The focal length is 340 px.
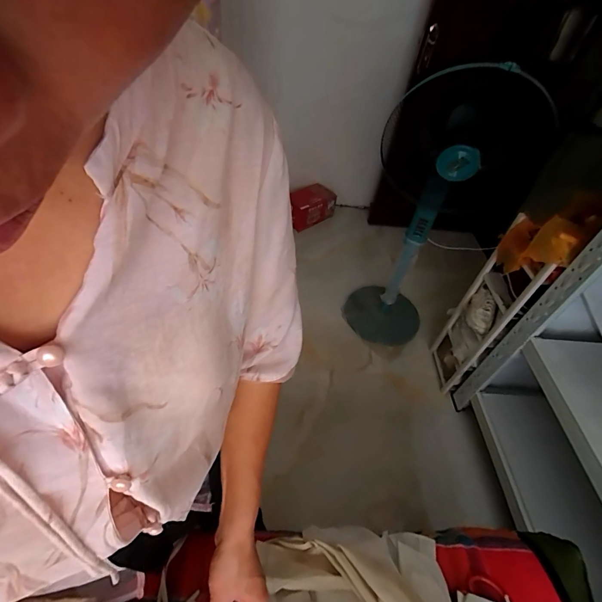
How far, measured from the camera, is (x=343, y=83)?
66.37 inches

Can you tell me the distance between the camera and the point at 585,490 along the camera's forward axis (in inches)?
33.02

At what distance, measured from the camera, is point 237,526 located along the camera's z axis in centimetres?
40.4

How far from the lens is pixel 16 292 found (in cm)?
16.9

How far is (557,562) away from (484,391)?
2.255ft

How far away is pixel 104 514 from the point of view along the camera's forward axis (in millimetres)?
222

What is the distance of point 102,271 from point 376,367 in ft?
4.940

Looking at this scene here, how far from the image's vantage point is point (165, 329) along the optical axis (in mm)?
225

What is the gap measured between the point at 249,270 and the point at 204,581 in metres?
0.619

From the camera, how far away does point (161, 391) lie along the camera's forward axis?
236mm

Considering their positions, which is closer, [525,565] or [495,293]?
[525,565]

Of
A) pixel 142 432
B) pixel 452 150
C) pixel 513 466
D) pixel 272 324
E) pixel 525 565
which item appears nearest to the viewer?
pixel 142 432

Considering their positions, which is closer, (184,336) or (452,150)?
(184,336)

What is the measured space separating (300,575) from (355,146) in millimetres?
1779

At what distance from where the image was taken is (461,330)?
1356 millimetres

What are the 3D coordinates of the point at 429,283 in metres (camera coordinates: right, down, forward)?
(0.611, -0.085, 1.626)

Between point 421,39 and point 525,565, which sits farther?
point 421,39

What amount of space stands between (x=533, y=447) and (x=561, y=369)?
0.263 m

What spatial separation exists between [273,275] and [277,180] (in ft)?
0.282

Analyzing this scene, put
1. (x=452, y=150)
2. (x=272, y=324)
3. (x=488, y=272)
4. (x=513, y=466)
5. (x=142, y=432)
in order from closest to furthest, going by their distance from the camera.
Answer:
1. (x=142, y=432)
2. (x=272, y=324)
3. (x=452, y=150)
4. (x=513, y=466)
5. (x=488, y=272)

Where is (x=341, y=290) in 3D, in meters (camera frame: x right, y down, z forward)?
(0.213, -0.058, 1.816)

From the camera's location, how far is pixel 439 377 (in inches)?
58.62

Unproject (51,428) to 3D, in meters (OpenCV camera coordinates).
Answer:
(-0.142, 0.072, 0.195)
